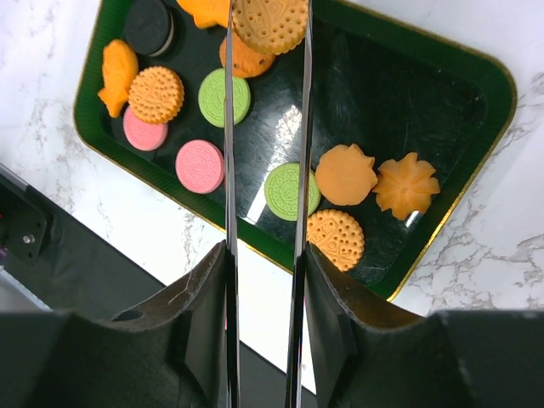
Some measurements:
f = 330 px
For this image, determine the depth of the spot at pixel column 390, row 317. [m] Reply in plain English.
The camera is separated from the spot at pixel column 390, row 317 by 0.07 m.
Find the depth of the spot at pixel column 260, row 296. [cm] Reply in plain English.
The range from the camera to the spot at pixel column 260, row 296 is 29 cm.
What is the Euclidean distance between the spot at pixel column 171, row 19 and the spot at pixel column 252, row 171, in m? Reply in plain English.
A string stretched from the spot at pixel column 171, row 19 to the spot at pixel column 252, row 171 would measure 0.14 m.
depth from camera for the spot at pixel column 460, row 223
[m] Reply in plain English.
The spot at pixel column 460, row 223 sits 0.23 m from the camera.
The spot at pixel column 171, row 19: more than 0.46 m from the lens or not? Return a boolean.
false
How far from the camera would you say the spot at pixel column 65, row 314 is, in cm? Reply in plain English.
The spot at pixel column 65, row 314 lies at roughly 3 cm from the camera.
